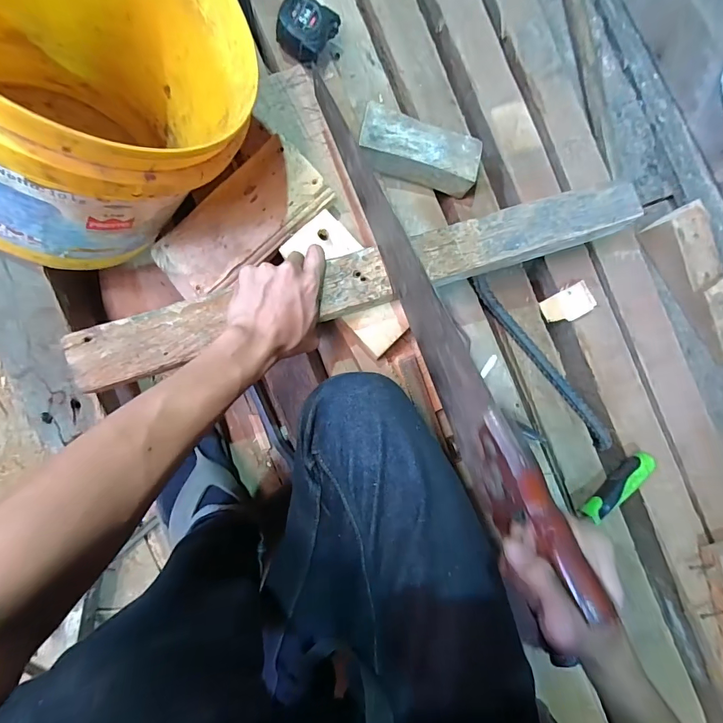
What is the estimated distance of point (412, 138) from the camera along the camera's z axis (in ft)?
1.674

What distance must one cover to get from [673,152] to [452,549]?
34.44 inches

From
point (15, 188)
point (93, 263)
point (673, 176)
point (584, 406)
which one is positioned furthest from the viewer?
point (673, 176)

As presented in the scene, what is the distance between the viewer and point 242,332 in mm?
360

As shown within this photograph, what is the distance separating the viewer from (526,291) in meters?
0.566

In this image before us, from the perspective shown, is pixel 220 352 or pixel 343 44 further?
pixel 343 44

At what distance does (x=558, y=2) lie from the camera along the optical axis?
0.760 m

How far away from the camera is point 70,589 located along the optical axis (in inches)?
8.90

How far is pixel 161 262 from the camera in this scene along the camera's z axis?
0.492 m

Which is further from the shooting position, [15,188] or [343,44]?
[343,44]

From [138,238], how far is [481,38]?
1.893 ft

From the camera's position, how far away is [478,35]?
0.597 metres

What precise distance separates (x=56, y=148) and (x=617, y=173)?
2.826 feet

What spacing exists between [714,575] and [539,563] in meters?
0.470

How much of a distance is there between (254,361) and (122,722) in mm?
246

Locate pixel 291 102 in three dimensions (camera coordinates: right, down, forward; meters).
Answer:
(-0.089, -0.329, 0.503)

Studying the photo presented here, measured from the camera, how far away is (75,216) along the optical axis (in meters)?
0.351

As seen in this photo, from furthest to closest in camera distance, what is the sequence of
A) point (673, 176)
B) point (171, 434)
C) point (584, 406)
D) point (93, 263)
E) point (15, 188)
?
point (673, 176) > point (584, 406) > point (93, 263) > point (15, 188) > point (171, 434)

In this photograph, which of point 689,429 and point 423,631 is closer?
point 423,631

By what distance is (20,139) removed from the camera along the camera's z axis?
0.257m

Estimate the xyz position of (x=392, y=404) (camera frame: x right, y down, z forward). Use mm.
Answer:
(30, 42, 389)

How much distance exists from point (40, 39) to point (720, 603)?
1.077 m

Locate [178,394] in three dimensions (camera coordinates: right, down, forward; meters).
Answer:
(-0.137, 0.025, 0.298)
